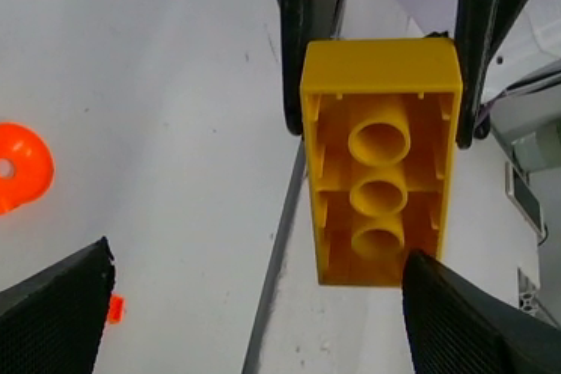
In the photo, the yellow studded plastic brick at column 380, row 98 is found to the right of the gripper.
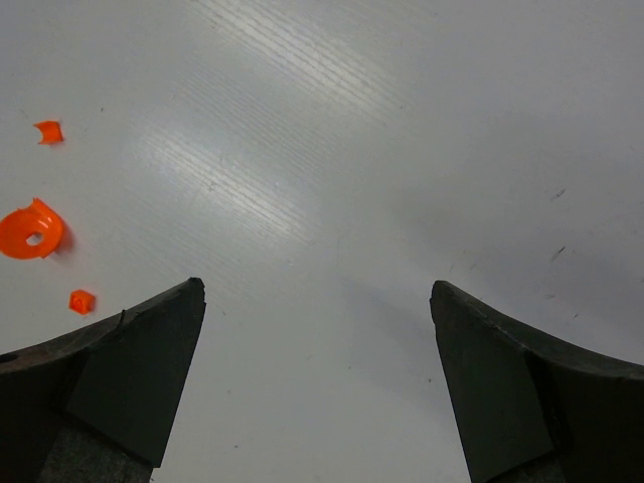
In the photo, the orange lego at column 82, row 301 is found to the left of the gripper.
